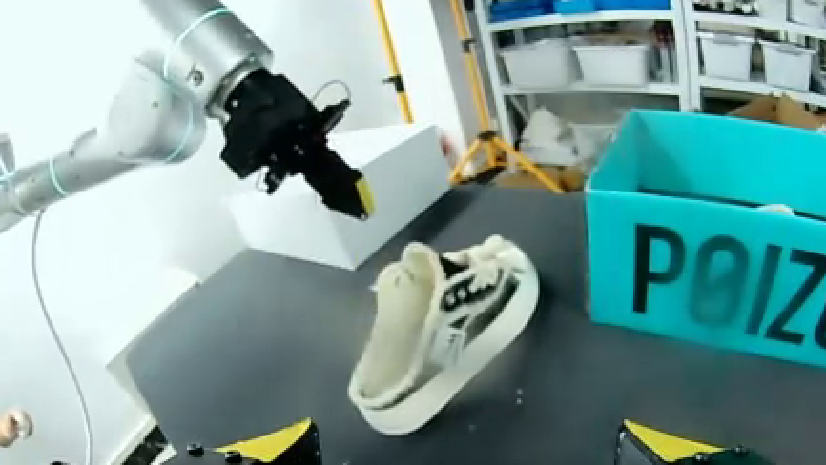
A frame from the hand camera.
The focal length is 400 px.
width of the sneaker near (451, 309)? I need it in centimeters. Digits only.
13.9

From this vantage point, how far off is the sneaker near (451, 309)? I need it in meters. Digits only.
0.367

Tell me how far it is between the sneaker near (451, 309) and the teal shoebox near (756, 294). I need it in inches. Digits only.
11.1

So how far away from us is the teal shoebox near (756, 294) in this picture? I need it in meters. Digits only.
0.292

